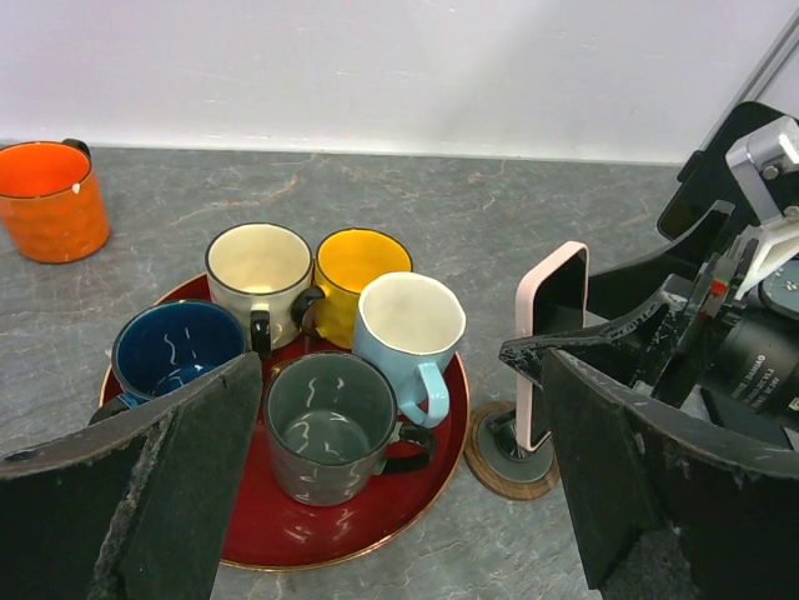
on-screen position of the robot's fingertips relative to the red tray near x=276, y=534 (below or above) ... above
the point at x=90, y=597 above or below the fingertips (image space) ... below
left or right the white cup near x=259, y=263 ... left
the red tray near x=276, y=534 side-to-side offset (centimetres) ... 9 left
